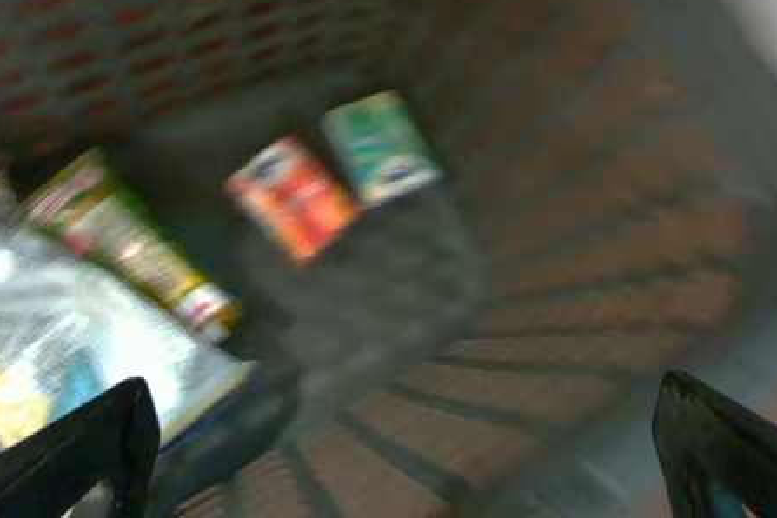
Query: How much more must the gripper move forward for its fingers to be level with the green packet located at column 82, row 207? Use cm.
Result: 23.9 centimetres.
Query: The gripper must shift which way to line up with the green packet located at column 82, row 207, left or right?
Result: Left.
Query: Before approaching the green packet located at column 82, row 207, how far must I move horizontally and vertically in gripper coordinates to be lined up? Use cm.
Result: Left by 20.1 centimetres, down by 8.1 centimetres.
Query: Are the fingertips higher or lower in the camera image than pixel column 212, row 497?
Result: Higher.
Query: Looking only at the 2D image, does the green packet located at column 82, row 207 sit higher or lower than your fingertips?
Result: Higher.
